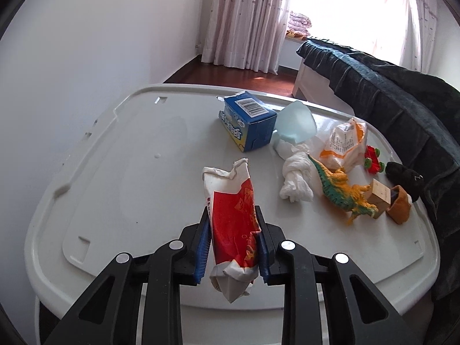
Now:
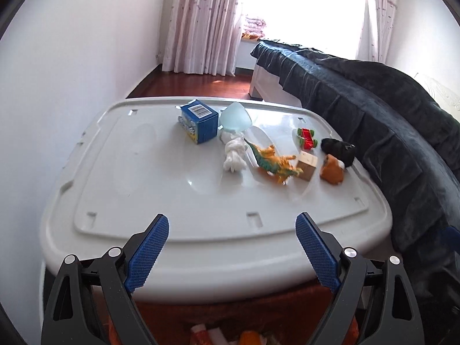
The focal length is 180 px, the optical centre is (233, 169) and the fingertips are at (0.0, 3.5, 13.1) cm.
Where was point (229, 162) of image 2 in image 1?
[293, 191]
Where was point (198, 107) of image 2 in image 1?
[249, 101]
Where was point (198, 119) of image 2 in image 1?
[250, 119]
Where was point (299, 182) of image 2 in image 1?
[366, 220]
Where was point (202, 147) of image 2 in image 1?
[249, 158]
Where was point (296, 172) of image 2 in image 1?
[371, 210]
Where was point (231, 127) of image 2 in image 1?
[290, 135]
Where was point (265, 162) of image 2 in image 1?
[336, 193]
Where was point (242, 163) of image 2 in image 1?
[309, 194]
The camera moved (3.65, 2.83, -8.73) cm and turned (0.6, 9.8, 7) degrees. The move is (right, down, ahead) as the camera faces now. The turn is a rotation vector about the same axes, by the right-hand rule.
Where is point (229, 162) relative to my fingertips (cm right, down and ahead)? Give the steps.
Same point in image 1: (293, 191)
Lens distortion: small
Corrected for the turn = (293, 191) rotated by (-0.6, -9.8, -7) degrees = (263, 187)
Disparity in x = 263 − 229 = 34 px
Pixels from centre = 263 − 233 = 30 px
Depth = (focal length × move right − pixels from centre × move ahead) ÷ disparity = (180 × 3.65 − 30 × (-8.73)) ÷ 34 = (657 − (-261.9)) ÷ 34 = 918.9 ÷ 34 = 27.0 cm
Right of the camera = (x − centre x) × depth ÷ focal length = (229 − 233) × 27.0 ÷ 180 = -0.6 cm
Down from the camera = (y − centre y) × depth ÷ focal length = (162 − 169) × 27.0 ÷ 180 = -1.1 cm
From the fingertips = (right, down, depth) − fingertips = (-0.6, -1.1, 27.0) − (0.0, 3.5, 13.1) = (-0.6, -4.6, 13.9) cm
Between the fingers? no
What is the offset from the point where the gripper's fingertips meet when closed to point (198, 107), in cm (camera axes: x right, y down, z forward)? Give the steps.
Same point in image 1: (249, 101)
Lens distortion: too large to triangulate
Depth ≈ 31.6 cm
Right of the camera ≈ -6.5 cm
Down from the camera ≈ -11.6 cm
From the fingertips = (right, down, depth) − fingertips = (-6.5, -11.6, 31.6) − (0.0, 3.5, 13.1) = (-6.5, -15.1, 18.5) cm
Between the fingers? no
